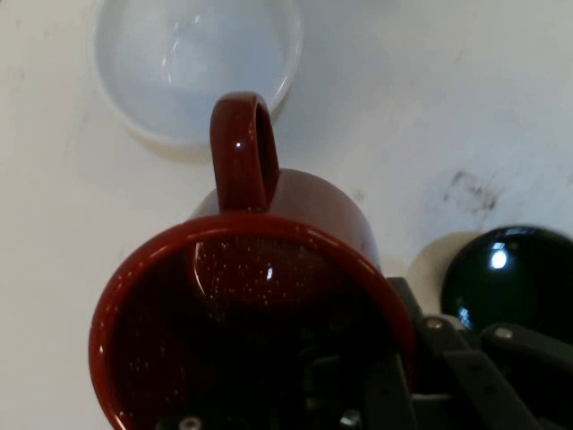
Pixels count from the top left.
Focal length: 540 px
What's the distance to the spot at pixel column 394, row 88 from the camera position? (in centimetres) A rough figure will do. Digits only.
40
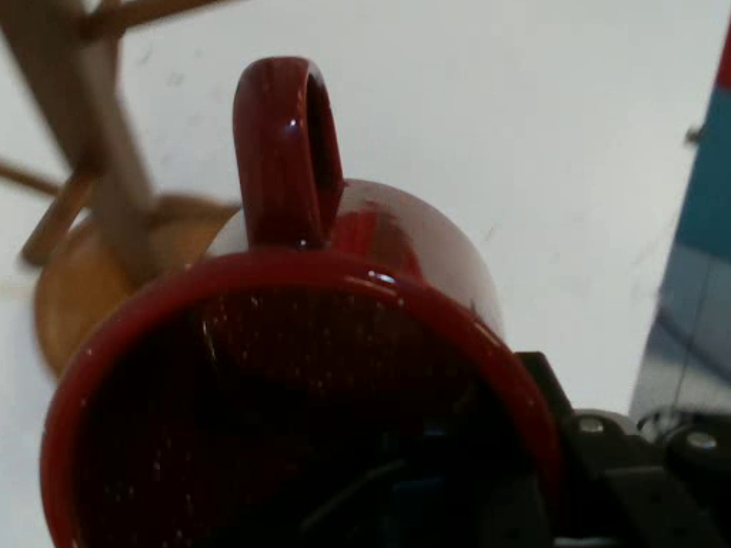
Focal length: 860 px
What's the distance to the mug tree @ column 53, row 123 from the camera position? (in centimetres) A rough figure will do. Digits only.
29
